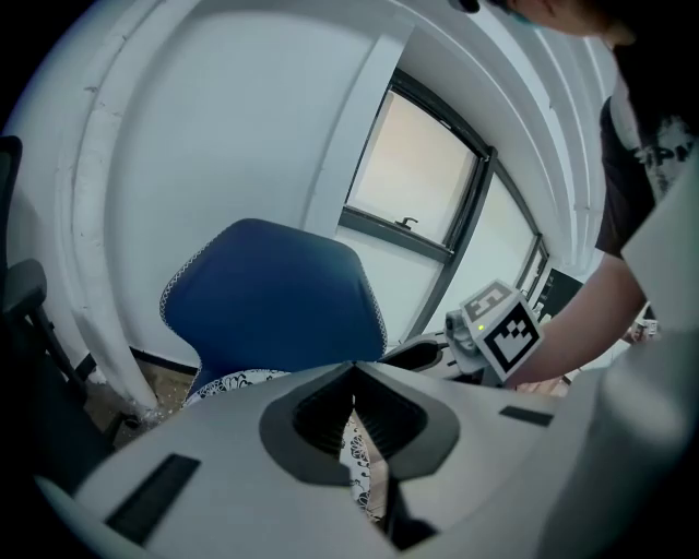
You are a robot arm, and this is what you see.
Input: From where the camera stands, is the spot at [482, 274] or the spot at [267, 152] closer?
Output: The spot at [267, 152].
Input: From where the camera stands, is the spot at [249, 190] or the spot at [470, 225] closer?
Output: The spot at [249, 190].
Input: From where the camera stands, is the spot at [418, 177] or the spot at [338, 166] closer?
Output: The spot at [338, 166].
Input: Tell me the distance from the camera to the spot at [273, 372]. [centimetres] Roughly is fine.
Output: 35 centimeters.
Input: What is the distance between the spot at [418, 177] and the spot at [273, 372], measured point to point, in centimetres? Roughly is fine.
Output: 111 centimeters.
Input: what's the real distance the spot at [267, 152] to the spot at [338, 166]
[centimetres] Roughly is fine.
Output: 20 centimeters.
